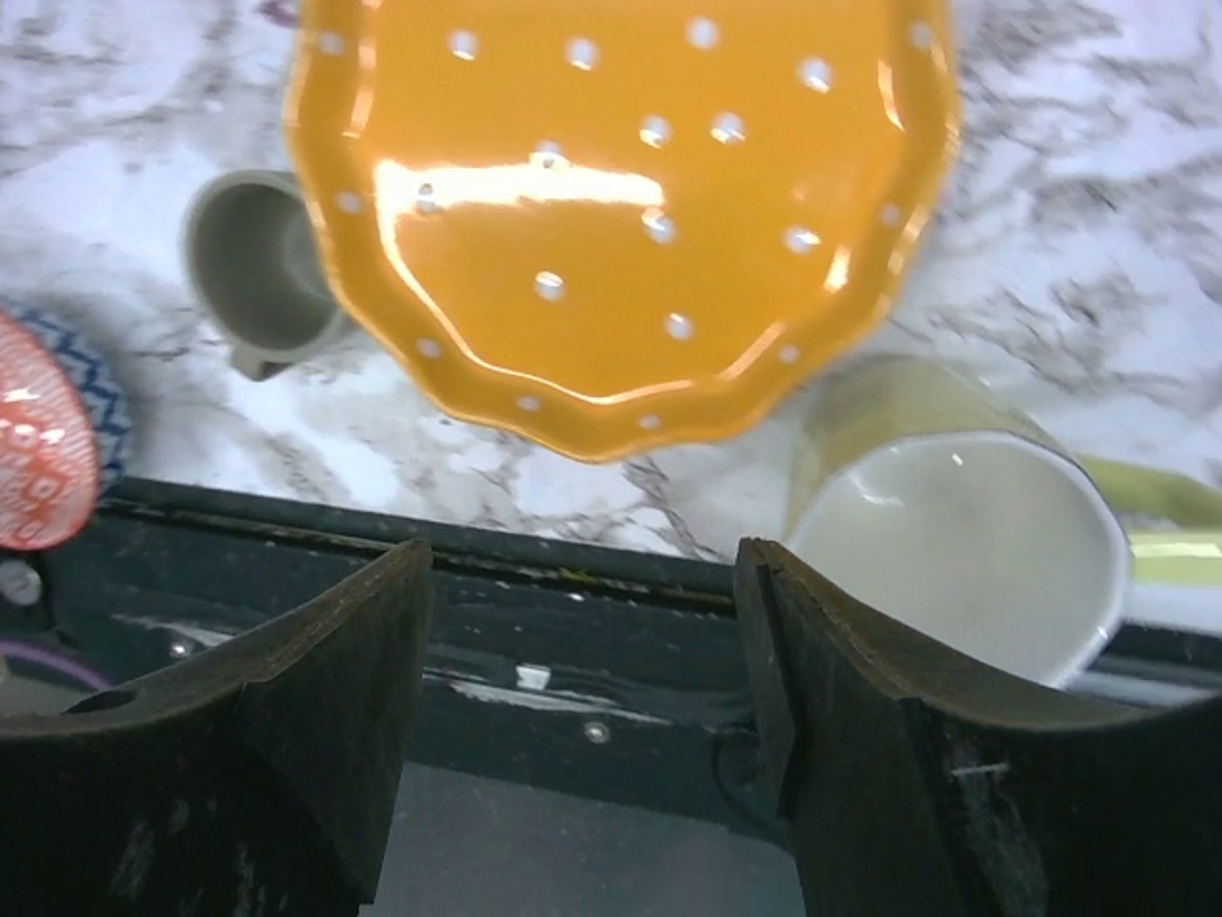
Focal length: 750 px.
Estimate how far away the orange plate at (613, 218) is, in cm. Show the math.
Real size ≈ 18.3 cm
Edge pixels: (317, 230), (919, 230)
Apparent size = 919 - 317 = 602 px
Depth = focal length × real size / apparent size = 750 × 18.3 / 602 = 22.8 cm
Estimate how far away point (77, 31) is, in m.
0.30
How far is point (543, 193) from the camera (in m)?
0.24
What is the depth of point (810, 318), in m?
0.23
